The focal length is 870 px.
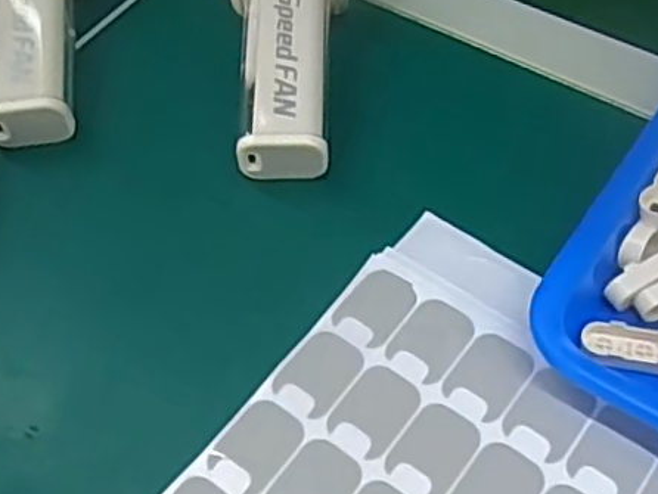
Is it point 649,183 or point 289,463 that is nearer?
point 289,463

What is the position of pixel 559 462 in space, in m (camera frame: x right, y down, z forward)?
(0.082, 0.077, 0.309)

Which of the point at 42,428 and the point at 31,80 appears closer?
the point at 42,428

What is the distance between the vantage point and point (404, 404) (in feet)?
1.067

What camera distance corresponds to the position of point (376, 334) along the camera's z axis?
13.46 inches

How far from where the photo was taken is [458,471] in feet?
1.017

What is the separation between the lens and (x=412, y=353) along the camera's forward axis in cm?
33.8

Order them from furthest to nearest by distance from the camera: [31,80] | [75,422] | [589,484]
[31,80], [75,422], [589,484]

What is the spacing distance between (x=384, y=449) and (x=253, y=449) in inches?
1.91

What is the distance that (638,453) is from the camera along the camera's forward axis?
0.308 m

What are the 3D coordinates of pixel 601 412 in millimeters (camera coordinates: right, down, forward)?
(99, 60, 316)

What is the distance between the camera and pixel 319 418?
0.324 metres

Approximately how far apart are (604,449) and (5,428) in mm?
223

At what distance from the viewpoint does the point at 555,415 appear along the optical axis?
319mm

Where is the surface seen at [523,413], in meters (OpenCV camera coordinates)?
(0.072, 0.062, 0.320)

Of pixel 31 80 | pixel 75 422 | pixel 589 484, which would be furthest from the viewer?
pixel 31 80

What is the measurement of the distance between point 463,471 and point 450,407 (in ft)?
0.080

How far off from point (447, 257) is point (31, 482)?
184mm

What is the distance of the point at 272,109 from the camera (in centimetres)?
37.9

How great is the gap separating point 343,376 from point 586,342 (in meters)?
0.095

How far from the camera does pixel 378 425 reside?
32.1 centimetres

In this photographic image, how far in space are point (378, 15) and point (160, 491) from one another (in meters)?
0.269
